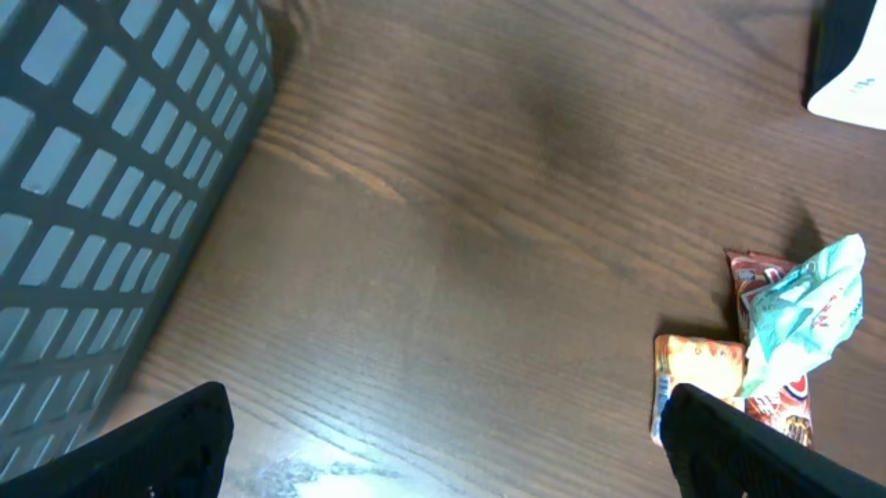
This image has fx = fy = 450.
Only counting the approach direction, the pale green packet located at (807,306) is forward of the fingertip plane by 17.3 cm.
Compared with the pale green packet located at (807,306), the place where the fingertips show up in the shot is lower.
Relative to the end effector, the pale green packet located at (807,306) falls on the right.
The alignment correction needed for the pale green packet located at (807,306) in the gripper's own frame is 23.5 cm right and 8.8 cm down.
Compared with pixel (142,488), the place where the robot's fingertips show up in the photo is higher.
